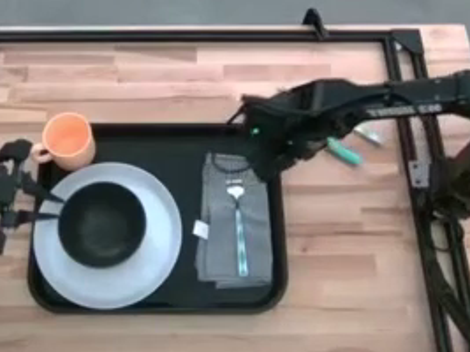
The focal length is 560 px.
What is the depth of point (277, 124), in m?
0.842
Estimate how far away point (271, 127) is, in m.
0.845
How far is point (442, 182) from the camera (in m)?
0.895
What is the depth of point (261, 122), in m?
0.844
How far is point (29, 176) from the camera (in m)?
0.908
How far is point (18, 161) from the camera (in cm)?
90.8
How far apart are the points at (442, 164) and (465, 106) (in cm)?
26.7
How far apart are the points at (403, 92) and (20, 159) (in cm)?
58.4
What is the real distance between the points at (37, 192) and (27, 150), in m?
0.072
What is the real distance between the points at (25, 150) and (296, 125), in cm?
43.3
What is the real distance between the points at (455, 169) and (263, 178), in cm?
29.6
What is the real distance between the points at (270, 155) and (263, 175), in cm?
3.5
